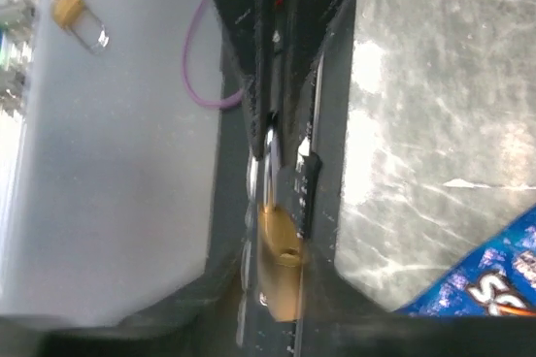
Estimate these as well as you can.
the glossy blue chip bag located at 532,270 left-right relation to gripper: right
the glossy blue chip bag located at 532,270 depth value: 31 cm
